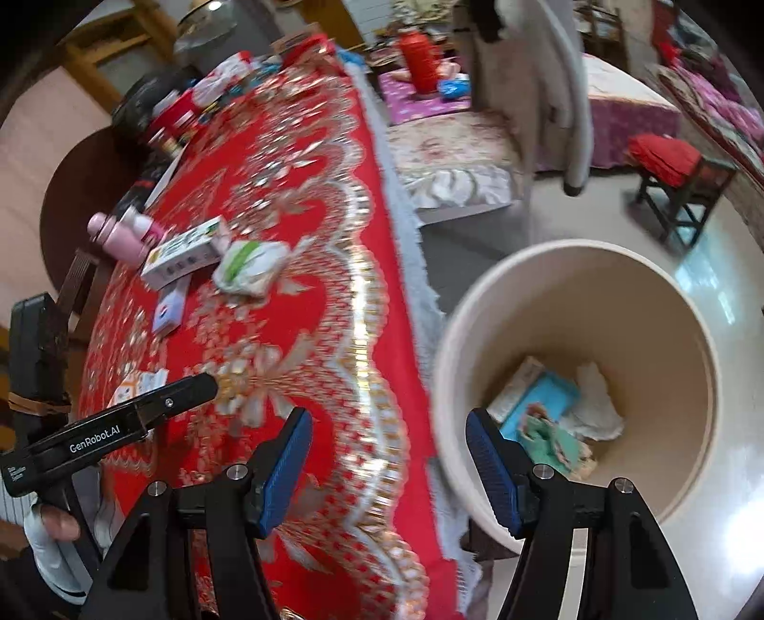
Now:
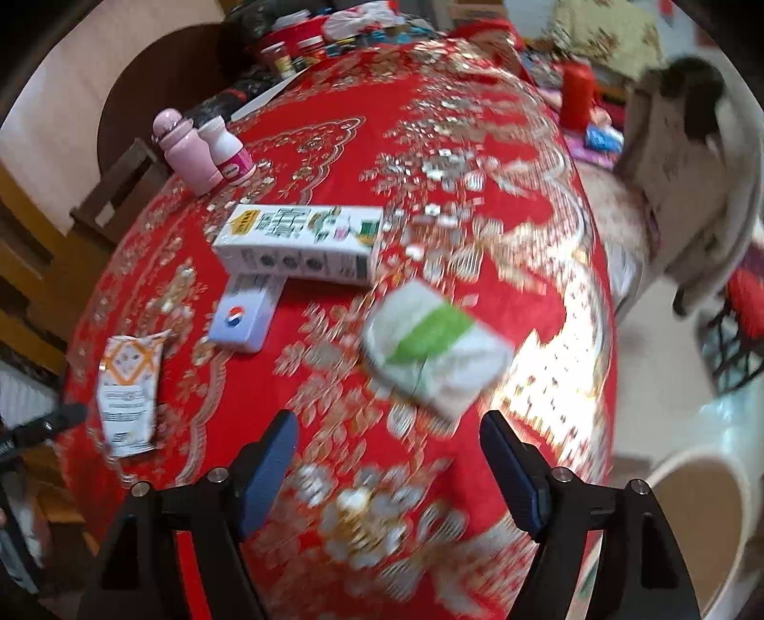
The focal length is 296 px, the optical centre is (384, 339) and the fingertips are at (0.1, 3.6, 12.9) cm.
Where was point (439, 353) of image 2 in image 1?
[243, 263]
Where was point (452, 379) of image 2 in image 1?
[251, 273]
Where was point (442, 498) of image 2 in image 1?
[264, 342]
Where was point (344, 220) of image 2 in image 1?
[200, 230]
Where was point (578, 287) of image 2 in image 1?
[336, 193]
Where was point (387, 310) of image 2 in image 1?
[223, 260]
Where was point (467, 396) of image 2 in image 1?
[265, 279]
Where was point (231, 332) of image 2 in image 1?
[162, 320]
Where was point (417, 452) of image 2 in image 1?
[251, 324]
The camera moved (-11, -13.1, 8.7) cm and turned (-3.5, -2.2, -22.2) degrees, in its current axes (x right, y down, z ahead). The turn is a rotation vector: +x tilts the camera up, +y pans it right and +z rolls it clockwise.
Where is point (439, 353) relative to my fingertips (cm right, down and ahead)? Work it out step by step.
Match in image 1: (243, 263)
Lens distortion: too large to triangulate
Depth by eye ≈ 15.2 cm
Right of the camera = (x - centre x) * depth / focal length = (439 - 384) * 15.2 / 296 = 2.8 cm
Down from the camera = (y - centre y) * depth / focal length = (353 - 339) * 15.2 / 296 = 0.7 cm
From the fingertips = (right, down, depth) - fingertips = (2.8, 0.7, 15.2) - (0.1, 3.6, 12.9) = (2.7, -2.9, 2.3) cm
Is that point where the fingertips would close? no
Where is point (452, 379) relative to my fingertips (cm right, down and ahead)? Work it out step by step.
Match in image 1: (251, 273)
Lens distortion: too large to triangulate
Depth by eye ≈ 14.8 cm
Right of the camera = (x - centre x) * depth / focal length = (452 - 384) * 14.8 / 296 = 3.4 cm
Down from the camera = (y - centre y) * depth / focal length = (379 - 339) * 14.8 / 296 = 2.0 cm
From the fingertips = (right, down, depth) - fingertips = (3.4, 2.0, 14.8) - (0.1, 3.6, 12.9) = (3.3, -1.6, 1.9) cm
Is that point where the fingertips would close? no
